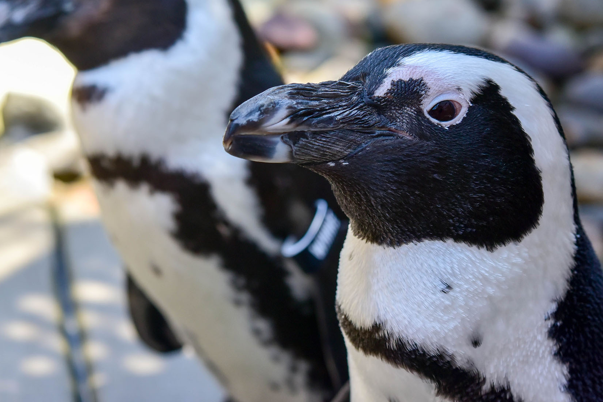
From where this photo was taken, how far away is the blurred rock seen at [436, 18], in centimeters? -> 94.0cm
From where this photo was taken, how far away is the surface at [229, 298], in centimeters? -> 31.4cm
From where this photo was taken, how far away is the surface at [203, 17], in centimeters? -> 29.8cm
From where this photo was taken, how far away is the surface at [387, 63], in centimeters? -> 21.5cm
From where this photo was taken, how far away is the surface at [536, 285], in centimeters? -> 21.4cm
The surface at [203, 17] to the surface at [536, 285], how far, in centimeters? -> 12.5cm
